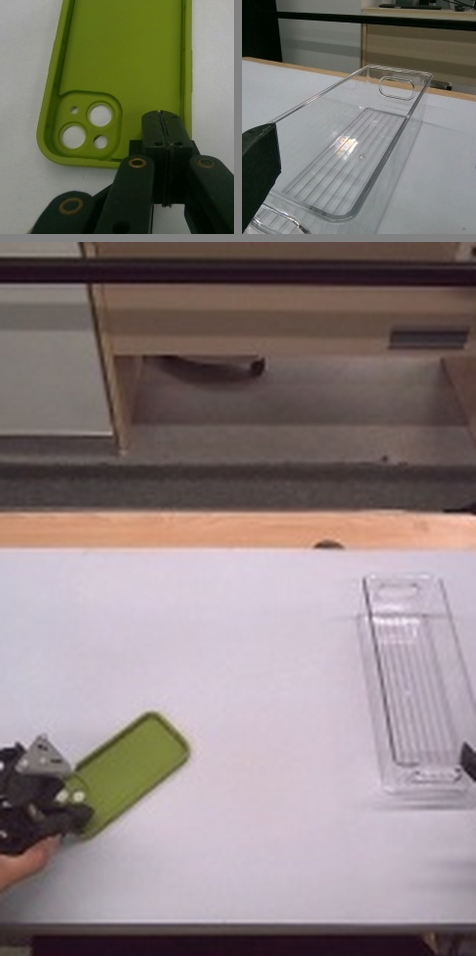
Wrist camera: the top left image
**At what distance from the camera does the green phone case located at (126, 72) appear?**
Estimated at 12.5 centimetres.

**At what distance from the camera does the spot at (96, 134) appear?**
Estimated at 11.5 centimetres.

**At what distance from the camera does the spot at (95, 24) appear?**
Estimated at 13.2 centimetres.

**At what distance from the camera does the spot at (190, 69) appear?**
Estimated at 11.8 centimetres.

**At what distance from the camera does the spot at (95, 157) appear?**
Estimated at 11.3 centimetres.

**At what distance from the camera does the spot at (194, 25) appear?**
Estimated at 13.3 centimetres.

